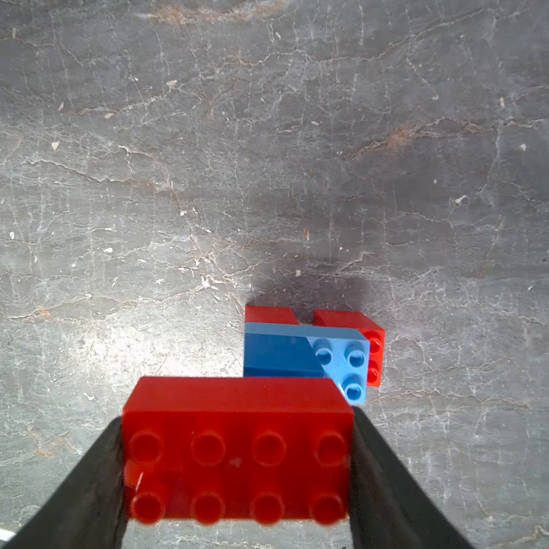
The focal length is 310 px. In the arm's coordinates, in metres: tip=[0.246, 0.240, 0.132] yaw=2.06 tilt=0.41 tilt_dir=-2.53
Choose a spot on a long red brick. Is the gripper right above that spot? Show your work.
Long red brick: at (236, 412)
Where the gripper would land: (233, 442)
Offset right in the image ≈ 0.001 m
Offset up in the image ≈ 0.012 m
Image right, in the arm's axes = (cos(yaw), sin(yaw)) = (cos(2.06), sin(2.06)) = (-0.470, 0.883)
Image up, in the arm's axes = (-sin(yaw), cos(yaw)) = (-0.883, -0.470)
Move = offset right × image right + offset up × image up = 0.001 × (-0.470, 0.883) + 0.012 × (-0.883, -0.470) = (-0.011, -0.005) m
Target = tip + move = (0.246, 0.240) + (-0.011, -0.005) = (0.235, 0.235) m
Distance to move = √((-0.011)² + (-0.005)²) = 0.012 m
Lined up (within 0.02 m)? 0.012 < 0.02, so yes
